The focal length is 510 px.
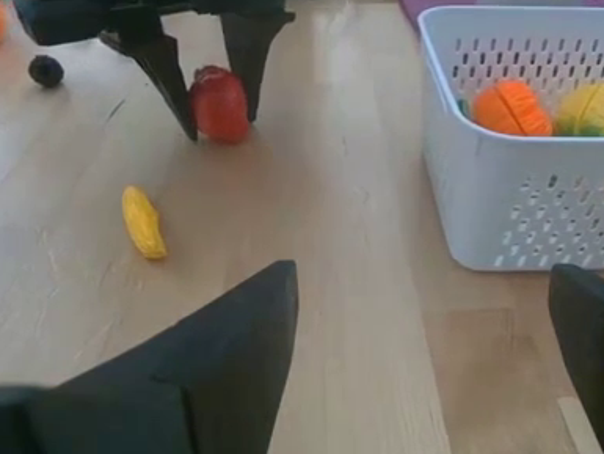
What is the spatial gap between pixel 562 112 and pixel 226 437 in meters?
0.296

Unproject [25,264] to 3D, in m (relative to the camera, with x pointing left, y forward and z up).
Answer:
(0.139, 0.281, -0.019)

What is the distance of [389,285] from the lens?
255 millimetres

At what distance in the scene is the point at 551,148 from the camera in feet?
0.617

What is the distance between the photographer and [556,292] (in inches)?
3.85

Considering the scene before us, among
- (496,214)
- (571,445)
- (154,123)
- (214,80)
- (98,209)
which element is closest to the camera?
(571,445)

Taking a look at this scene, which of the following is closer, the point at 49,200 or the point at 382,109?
the point at 49,200

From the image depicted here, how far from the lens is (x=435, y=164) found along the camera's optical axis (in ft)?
0.922

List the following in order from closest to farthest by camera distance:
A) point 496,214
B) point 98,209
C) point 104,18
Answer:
point 496,214
point 104,18
point 98,209

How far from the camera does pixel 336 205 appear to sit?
30.4 centimetres

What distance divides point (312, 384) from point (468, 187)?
10.8 centimetres

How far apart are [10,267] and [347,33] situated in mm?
363

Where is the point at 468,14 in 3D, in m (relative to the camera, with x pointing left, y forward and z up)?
(-0.102, 0.295, 0.130)

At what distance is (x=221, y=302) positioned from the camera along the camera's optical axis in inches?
3.40

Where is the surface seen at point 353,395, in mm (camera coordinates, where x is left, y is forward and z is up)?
(-22, 210, -69)

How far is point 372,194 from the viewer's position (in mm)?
310

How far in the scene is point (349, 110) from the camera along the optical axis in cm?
38.5

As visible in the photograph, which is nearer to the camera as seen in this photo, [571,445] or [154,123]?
[571,445]

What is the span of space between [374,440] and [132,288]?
5.51 inches

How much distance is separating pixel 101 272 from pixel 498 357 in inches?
7.81

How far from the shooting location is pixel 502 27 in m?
0.300

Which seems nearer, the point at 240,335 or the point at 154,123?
the point at 240,335

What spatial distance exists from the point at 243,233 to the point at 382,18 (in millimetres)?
353
